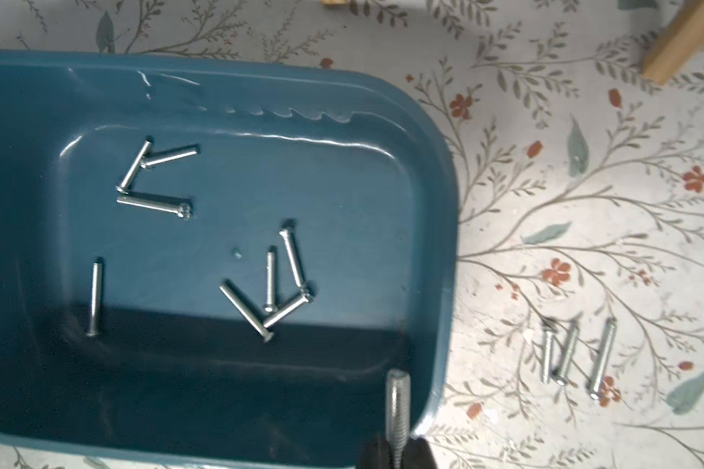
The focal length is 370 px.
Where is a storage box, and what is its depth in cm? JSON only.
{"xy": [176, 376], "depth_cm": 22.6}
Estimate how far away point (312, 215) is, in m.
0.218
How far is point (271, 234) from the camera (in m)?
0.220
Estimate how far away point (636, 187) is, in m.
0.211
